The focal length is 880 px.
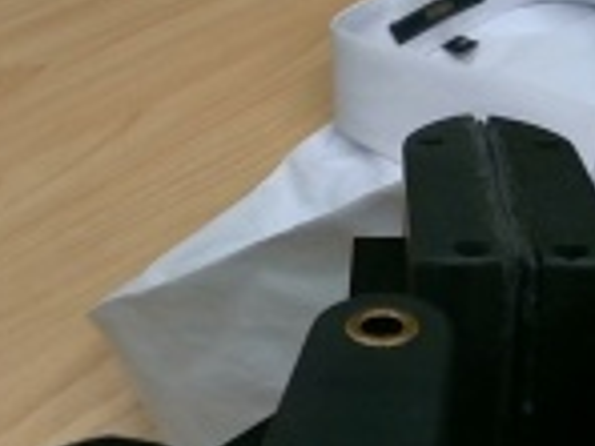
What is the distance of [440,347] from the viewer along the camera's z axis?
0.241 feet

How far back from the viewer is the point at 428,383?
0.069m

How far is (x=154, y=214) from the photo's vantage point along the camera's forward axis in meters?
0.344

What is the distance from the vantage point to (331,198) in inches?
12.81

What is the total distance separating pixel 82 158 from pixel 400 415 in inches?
12.74

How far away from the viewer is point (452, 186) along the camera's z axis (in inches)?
4.10

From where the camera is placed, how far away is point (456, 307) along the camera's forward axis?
0.285 ft

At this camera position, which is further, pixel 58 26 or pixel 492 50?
pixel 58 26

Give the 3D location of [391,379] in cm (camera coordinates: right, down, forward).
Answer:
(0.8, 1.2, 7.0)

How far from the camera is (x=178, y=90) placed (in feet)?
1.302

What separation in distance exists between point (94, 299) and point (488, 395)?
0.247 metres

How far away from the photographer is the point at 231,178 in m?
0.353

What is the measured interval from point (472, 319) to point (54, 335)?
0.245 meters

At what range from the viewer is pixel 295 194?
13.12 inches

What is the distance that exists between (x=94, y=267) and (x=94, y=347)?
3.6 cm

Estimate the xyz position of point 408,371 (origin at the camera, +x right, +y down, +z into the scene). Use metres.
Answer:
(0.009, 0.012, 0.071)

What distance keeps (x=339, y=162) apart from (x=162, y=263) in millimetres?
76

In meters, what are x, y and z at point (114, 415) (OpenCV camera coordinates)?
(-0.056, 0.060, 0.284)
